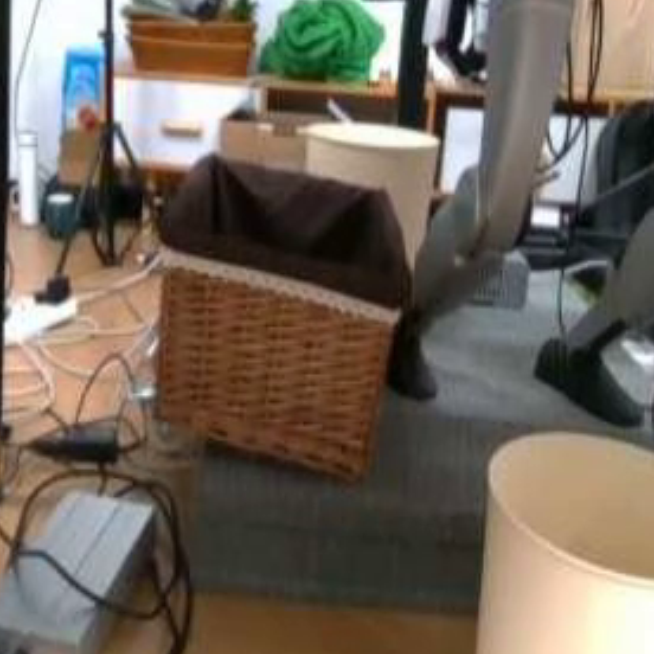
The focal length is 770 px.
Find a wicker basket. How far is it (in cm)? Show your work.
Position in the image: (271, 361)
Endpoints: (162, 341), (379, 393)
Size in the image = sqrt((379 - 162)^2 + (393 - 341)^2) = 223 px
True size: about 28.5 cm
Depth = focal length * true size / size in the image = 770 * 28.5 / 223 = 98.4 cm
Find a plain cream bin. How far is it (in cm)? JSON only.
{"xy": [607, 610], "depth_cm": 61.9}
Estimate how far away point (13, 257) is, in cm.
220.9
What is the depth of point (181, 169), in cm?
237.7
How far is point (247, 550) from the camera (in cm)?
101.0
